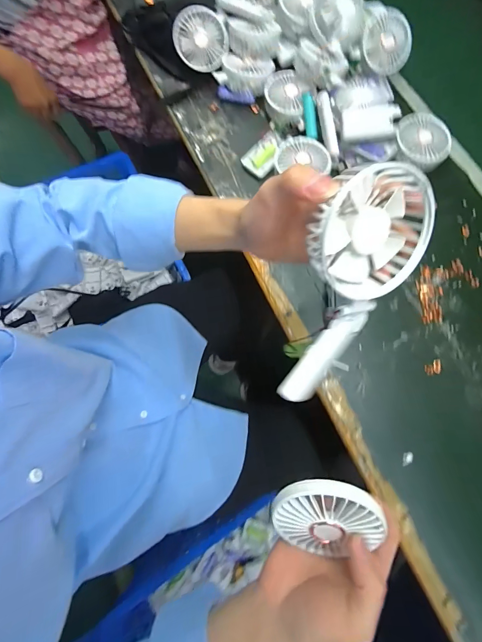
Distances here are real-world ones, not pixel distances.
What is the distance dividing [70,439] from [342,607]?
267 mm

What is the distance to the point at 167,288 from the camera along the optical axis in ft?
2.083

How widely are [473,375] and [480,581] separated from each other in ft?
0.803

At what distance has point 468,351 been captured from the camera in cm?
44.6

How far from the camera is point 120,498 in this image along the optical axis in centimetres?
43.4

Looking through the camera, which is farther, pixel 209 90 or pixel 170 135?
pixel 170 135

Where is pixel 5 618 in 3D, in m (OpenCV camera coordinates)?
(-0.151, 0.187, 0.246)

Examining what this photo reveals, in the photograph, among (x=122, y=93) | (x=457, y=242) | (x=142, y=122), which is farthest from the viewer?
(x=142, y=122)

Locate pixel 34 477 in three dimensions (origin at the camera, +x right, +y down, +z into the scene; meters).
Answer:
(-0.162, 0.118, 0.281)

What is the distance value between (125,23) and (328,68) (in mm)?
406

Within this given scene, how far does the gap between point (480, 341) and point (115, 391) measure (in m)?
0.530

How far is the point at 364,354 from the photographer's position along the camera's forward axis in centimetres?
44.9

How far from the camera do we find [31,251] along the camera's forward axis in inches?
11.42

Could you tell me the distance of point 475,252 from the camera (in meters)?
0.457

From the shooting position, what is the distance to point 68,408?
35.2 cm

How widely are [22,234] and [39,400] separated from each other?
0.154 meters

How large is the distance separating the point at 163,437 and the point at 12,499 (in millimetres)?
254

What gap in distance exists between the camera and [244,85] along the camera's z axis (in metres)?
0.485

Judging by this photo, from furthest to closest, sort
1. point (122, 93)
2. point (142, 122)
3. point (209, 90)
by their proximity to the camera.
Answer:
1. point (142, 122)
2. point (122, 93)
3. point (209, 90)

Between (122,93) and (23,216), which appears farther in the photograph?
(122,93)

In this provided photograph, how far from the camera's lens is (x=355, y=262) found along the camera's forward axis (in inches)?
8.46

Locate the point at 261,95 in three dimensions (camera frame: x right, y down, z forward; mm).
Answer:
(37, -397, 496)

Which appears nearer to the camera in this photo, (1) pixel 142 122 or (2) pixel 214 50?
(2) pixel 214 50
